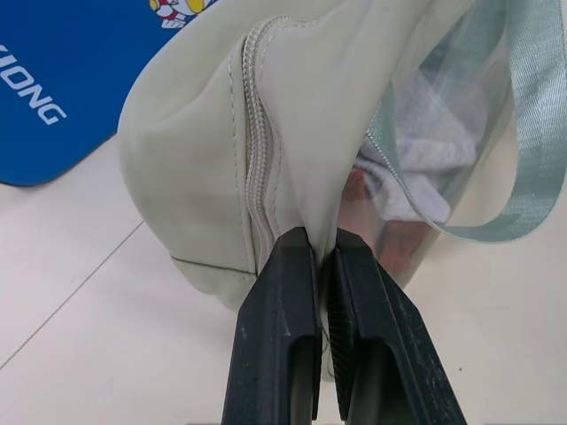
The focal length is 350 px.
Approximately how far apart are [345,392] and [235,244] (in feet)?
0.232

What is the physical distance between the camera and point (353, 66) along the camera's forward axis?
0.258 ft

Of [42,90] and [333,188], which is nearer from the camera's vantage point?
[333,188]

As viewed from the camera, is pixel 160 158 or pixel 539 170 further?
pixel 539 170

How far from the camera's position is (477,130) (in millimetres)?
186

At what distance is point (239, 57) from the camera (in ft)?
0.307

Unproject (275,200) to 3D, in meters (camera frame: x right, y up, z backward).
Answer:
(-0.003, 0.004, -0.105)

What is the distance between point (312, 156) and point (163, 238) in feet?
0.277

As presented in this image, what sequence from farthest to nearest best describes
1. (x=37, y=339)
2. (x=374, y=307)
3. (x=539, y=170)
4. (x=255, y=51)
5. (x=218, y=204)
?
(x=37, y=339), (x=539, y=170), (x=218, y=204), (x=255, y=51), (x=374, y=307)

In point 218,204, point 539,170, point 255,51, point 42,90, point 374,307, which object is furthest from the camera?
point 42,90

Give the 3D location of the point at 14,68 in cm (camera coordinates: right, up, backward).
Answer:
(-20.1, 11.0, -25.7)

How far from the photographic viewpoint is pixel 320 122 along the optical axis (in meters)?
0.080

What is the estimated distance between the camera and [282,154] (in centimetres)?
9.4

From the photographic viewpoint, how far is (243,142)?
10.0 cm

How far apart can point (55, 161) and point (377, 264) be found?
1.082ft

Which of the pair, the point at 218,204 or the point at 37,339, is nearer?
the point at 218,204

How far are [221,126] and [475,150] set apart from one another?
15.0 cm

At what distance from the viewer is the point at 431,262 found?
7.63 inches

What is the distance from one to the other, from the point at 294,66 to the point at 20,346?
256mm

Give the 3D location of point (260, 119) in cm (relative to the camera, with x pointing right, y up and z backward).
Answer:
(-0.6, 2.6, -9.5)

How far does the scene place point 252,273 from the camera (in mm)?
135

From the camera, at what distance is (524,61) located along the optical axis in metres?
0.165

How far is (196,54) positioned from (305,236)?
0.071 meters
